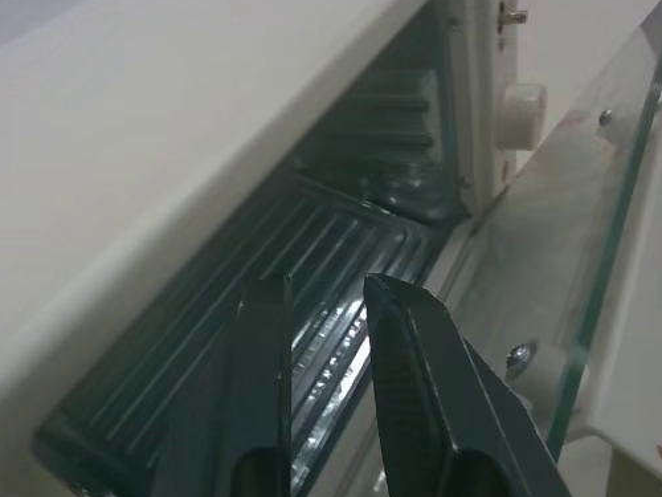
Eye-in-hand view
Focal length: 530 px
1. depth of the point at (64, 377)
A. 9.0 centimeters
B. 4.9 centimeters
A.
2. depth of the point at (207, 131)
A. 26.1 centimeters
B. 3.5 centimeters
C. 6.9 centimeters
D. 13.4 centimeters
D.
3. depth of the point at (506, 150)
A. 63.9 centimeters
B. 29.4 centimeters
B.
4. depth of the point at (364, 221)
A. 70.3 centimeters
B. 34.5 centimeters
B.
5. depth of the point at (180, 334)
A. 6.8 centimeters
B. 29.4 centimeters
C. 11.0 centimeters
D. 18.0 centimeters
B.
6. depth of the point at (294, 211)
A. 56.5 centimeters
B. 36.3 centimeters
B.
